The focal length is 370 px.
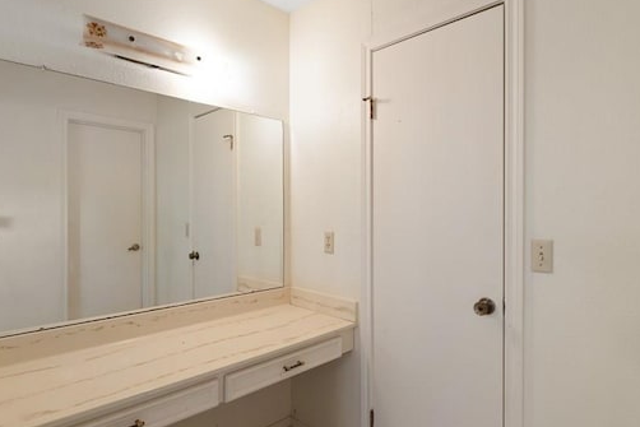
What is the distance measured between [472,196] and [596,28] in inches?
26.9

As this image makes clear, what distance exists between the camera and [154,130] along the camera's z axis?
5.95 ft

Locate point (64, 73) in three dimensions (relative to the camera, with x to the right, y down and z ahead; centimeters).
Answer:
(-104, -57, 155)

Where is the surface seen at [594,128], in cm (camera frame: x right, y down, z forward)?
(91, -28, 115)

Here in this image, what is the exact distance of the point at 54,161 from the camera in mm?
1536

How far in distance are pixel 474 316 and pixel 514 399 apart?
32 cm

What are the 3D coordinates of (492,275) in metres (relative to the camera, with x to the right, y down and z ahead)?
(0.68, 0.25, 1.40)

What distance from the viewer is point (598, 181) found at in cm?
114

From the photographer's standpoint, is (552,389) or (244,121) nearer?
(552,389)

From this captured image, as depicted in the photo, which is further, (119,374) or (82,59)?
(82,59)

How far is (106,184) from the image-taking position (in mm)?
1682

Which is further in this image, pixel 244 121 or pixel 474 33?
pixel 244 121

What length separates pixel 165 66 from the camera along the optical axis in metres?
1.82

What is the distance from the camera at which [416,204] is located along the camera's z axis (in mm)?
1654

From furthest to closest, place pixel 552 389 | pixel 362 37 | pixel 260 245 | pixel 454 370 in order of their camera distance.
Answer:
1. pixel 260 245
2. pixel 362 37
3. pixel 454 370
4. pixel 552 389

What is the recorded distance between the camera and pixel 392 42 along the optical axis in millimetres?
1734

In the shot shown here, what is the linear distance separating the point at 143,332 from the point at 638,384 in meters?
1.92

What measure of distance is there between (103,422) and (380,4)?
2026 mm

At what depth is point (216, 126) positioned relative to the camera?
204 cm

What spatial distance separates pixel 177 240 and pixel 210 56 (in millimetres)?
982

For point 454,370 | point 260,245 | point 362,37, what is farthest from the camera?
point 260,245

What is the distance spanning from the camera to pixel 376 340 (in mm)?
1837

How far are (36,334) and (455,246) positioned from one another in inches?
66.8
